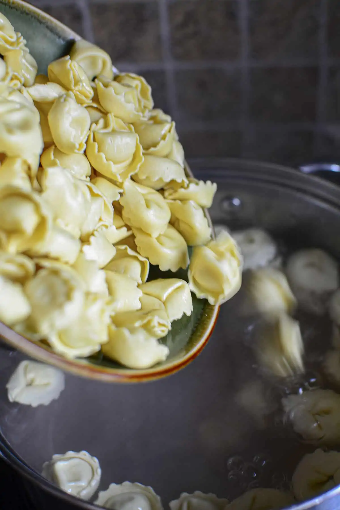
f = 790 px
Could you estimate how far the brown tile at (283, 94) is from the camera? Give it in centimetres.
52.1 centimetres.
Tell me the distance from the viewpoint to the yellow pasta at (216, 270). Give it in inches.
13.3 inches.
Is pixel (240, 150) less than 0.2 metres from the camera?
Nope.
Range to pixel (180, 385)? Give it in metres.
0.382 metres.
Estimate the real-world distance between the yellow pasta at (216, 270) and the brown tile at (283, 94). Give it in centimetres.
22.2 centimetres.
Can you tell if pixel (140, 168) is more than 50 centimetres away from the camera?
Nope.
